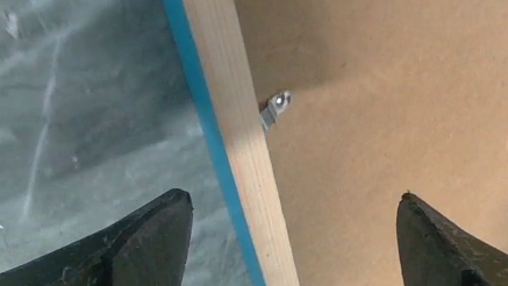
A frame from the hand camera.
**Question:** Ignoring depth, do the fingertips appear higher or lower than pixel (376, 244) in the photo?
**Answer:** The fingertips are higher in the photo.

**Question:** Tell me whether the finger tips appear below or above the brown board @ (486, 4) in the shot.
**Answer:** The finger tips appear below the brown board @ (486, 4) in the shot.

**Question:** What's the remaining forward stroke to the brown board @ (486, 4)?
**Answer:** 0.101 m ahead.

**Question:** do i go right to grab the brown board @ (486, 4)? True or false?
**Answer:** True.

